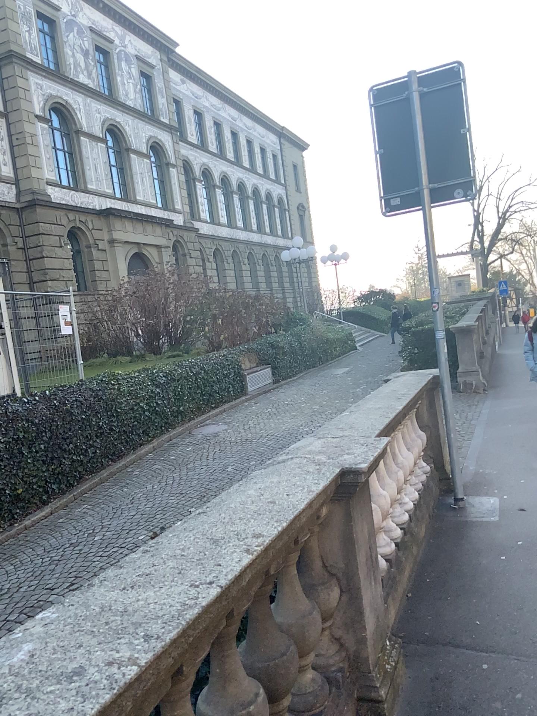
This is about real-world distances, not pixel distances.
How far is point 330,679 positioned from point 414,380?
7.92ft

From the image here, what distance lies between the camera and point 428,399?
4.78 metres

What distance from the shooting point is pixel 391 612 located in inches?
117

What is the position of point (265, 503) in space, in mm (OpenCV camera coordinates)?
(-5, 457, 1770)

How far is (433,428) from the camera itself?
4891 millimetres

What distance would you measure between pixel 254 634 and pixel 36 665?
0.94 meters

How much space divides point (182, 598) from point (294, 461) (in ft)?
3.58

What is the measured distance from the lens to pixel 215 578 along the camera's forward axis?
126 centimetres

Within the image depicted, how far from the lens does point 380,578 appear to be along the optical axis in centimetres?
296

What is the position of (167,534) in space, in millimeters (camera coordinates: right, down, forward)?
(-257, 475, 1531)

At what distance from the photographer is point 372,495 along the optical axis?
8.82ft

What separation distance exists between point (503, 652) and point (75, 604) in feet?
7.60

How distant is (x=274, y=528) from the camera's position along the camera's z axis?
156cm

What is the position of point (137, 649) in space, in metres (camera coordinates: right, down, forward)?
(-0.22, 0.51, 1.01)

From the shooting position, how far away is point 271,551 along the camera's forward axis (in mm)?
1672

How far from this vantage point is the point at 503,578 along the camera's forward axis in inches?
135
